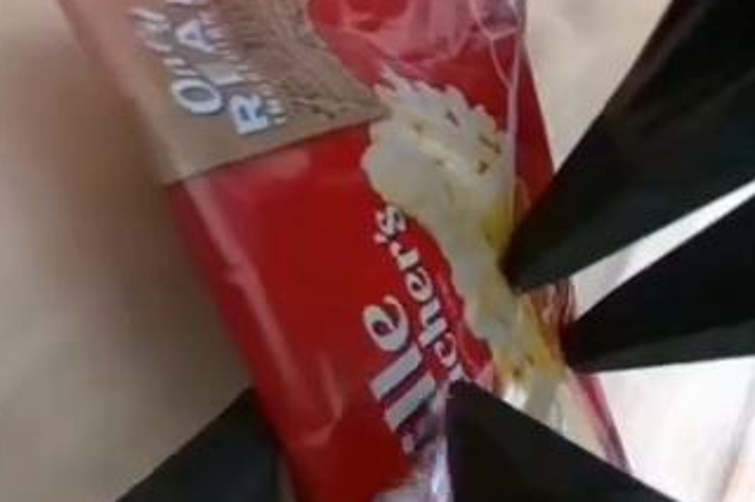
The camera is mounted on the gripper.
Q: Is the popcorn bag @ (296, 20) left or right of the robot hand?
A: Pretty sure it's left.
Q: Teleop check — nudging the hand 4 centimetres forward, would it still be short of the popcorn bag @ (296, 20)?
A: No
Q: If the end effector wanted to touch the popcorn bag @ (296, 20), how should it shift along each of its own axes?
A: Shift 1.1 centimetres to the left, 5.2 centimetres up and 2.0 centimetres forward.
